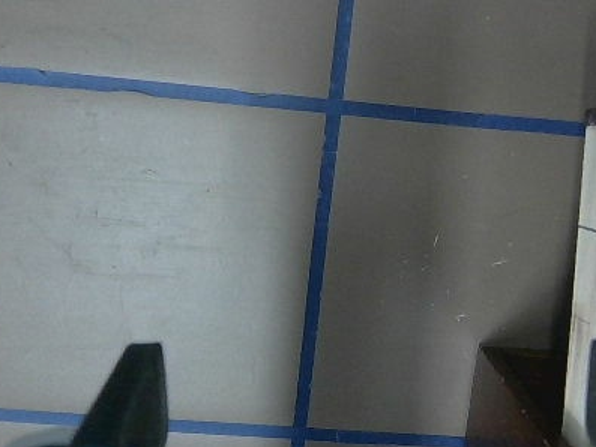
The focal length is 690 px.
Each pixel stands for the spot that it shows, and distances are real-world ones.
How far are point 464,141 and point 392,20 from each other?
95 millimetres

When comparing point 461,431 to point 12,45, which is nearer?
point 12,45

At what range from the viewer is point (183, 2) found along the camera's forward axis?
44.7 centimetres

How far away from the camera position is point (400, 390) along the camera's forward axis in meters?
0.496

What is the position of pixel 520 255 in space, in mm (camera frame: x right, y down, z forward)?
(155, 22, 482)

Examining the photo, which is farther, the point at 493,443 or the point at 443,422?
the point at 443,422

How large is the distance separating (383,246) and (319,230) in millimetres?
46

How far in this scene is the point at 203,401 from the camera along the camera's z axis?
49.4 centimetres

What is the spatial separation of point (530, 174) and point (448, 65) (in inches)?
3.74

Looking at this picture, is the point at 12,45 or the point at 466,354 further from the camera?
the point at 466,354

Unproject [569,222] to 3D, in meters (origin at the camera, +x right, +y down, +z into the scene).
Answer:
(0.189, 0.000, 0.478)

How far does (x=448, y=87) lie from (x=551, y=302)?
169 mm

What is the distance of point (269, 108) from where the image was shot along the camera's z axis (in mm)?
460

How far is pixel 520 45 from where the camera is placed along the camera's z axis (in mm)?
456

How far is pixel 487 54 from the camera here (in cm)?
45.7

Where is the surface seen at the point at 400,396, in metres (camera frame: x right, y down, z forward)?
(0.072, 0.122, 0.497)

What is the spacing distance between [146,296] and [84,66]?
0.159m

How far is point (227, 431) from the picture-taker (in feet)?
1.637

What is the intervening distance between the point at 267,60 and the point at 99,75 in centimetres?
11.1

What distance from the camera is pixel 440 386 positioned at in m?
0.497

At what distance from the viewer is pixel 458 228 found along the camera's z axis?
1.565ft
